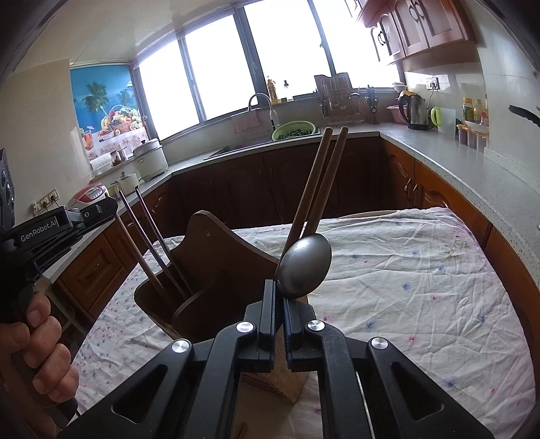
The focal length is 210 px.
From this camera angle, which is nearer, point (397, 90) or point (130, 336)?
point (130, 336)

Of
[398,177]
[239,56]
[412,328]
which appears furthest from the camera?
[239,56]

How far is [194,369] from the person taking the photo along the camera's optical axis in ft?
0.201

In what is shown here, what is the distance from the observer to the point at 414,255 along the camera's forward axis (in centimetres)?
28.6

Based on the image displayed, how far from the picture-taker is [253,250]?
0.141 meters

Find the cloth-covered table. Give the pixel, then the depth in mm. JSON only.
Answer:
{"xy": [422, 277], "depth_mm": 246}

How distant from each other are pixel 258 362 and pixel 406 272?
11.25 inches

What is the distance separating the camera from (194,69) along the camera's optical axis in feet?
4.978

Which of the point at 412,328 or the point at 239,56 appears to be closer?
the point at 412,328

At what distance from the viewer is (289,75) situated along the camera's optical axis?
4.792 feet

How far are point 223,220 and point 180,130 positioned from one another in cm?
127.3

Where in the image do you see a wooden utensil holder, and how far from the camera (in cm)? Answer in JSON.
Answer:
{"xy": [216, 270], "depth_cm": 16.7}

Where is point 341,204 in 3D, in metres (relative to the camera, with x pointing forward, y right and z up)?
(1.283, 0.428, 0.174)

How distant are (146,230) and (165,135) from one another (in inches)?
57.04

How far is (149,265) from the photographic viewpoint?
45.6 cm

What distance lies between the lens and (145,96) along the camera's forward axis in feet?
5.505

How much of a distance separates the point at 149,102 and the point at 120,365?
258.6 centimetres

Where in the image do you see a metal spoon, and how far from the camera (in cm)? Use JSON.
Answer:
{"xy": [305, 267], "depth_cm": 9.9}

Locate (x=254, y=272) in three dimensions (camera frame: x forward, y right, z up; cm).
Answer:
(14.8, -1.4, -2.9)

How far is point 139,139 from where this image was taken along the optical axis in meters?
1.753
